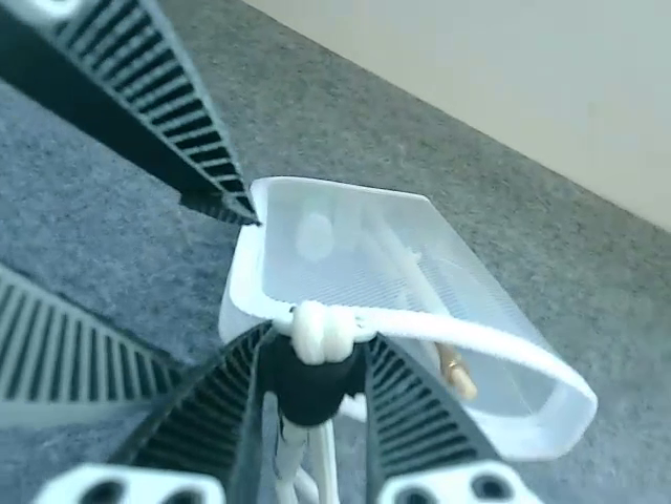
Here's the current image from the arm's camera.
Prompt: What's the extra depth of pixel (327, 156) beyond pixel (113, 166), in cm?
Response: around 8.0 centimeters

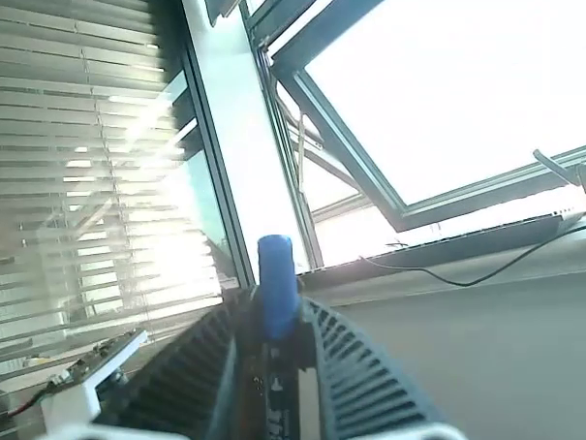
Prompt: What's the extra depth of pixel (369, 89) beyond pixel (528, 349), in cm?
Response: around 33.0 centimeters

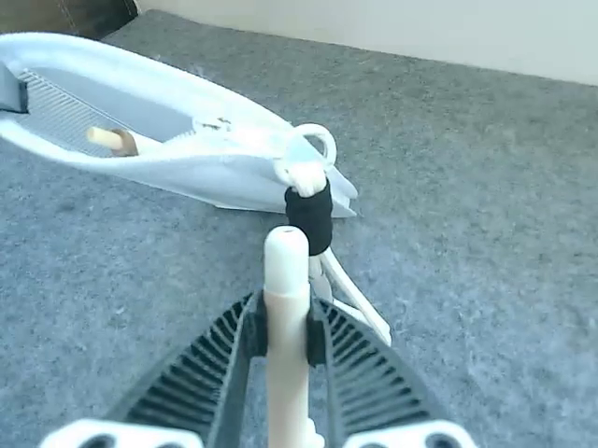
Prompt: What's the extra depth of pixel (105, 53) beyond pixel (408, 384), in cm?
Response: around 8.9 centimeters

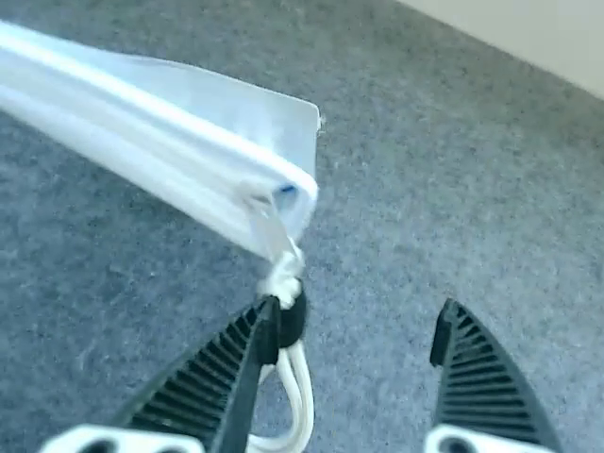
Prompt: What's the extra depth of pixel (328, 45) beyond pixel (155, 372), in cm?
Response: around 15.5 centimeters

